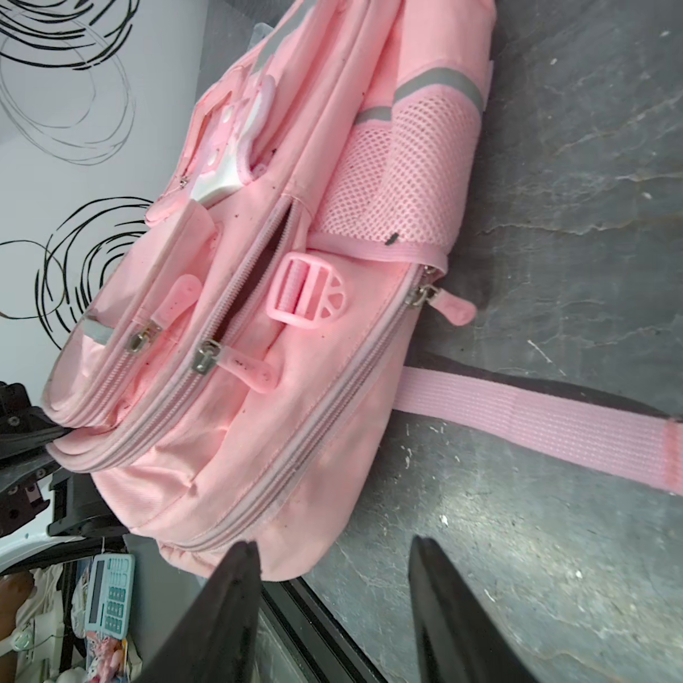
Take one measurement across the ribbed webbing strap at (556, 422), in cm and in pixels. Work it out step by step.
Real size ≈ 2.7 cm
Edges: (548, 455), (562, 398)
Size in pixels = √((562 - 548)² + (455 - 398)²) = 59 px
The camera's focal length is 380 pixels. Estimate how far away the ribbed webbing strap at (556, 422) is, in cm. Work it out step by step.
Distance = focal length × real size / size in pixels = 380 × 2.7 / 59 = 17.4 cm
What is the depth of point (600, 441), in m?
0.168
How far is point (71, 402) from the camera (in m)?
0.210
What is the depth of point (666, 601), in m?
0.149
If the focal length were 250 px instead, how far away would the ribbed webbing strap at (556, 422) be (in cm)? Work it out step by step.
Distance = focal length × real size / size in pixels = 250 × 2.7 / 59 = 11.4 cm
